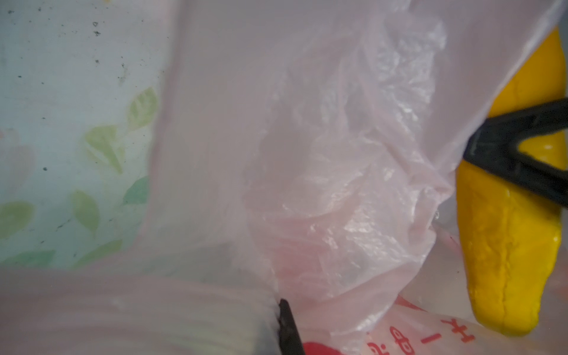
The spot at <133, 117> — depth in inches? Reply in plain English.
The camera is 5.4 inches from the spot at <133, 117>.

The spot at <129, 38> — depth in inches? Reply in plain English.
The camera is 5.6 inches from the spot at <129, 38>.

The spot at <129, 236> — depth in inches? Reply in plain English.
The camera is 5.0 inches from the spot at <129, 236>.

The spot at <109, 211> — depth in inches? Reply in plain English.
The camera is 4.9 inches from the spot at <109, 211>.

The spot at <183, 30> — depth in inches? Reply in plain English.
The camera is 6.2 inches from the spot at <183, 30>.

The spot at <135, 80> — depth in inches? Reply in plain English.
The camera is 5.5 inches from the spot at <135, 80>.

How much distance separates the camera from the spot at <89, 71> in inches? Reply in plain English.
About 5.2 inches.

